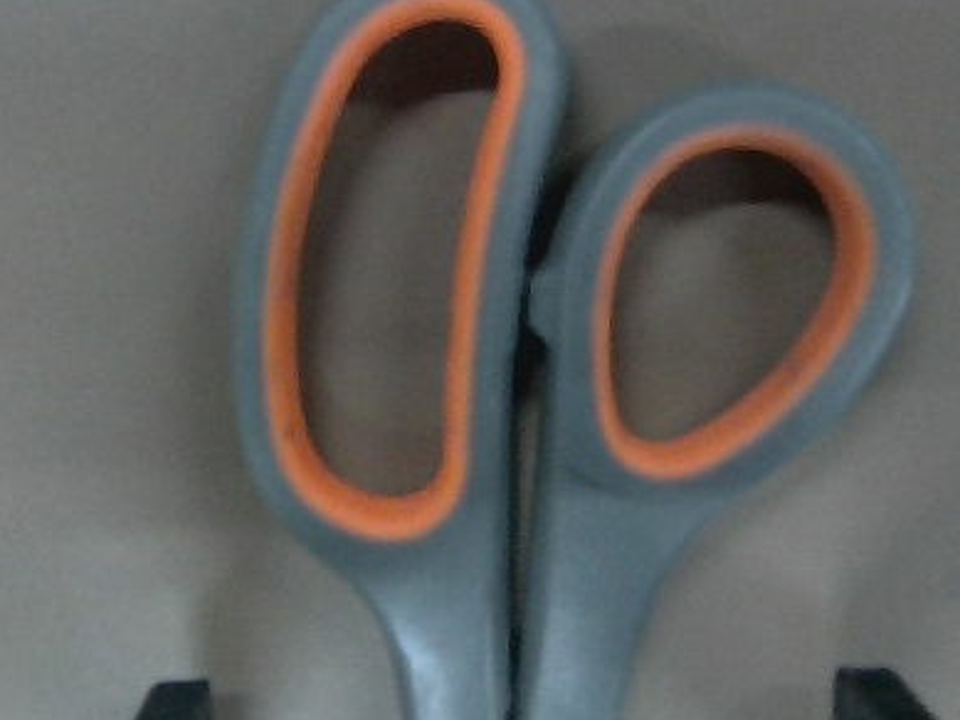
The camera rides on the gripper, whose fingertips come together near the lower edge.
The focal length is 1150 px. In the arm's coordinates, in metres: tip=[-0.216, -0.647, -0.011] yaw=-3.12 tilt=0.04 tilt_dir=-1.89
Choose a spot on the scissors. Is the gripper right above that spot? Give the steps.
Scissors: pixel (512, 718)
Where the gripper would land: (517, 709)
Error right in the picture ≈ -0.002 m
Error up in the picture ≈ 0.006 m
Picture right, in the arm's axes = (cos(yaw), sin(yaw)) = (cos(-3.12), sin(-3.12)) = (-1.000, -0.022)
Picture up, in the arm's axes = (-sin(yaw), cos(yaw)) = (0.022, -1.000)
Move = error right · picture right + error up · picture up = -0.002 · (-1.000, -0.022) + 0.006 · (0.022, -1.000) = (0.002, -0.006) m
Goal = tip + move = (-0.216, -0.647) + (0.002, -0.006) = (-0.214, -0.653) m
Distance to move = √(0.002² + (-0.006)²) = 0.006 m
Lined up (within 0.02 m)? 0.006 < 0.02, so yes
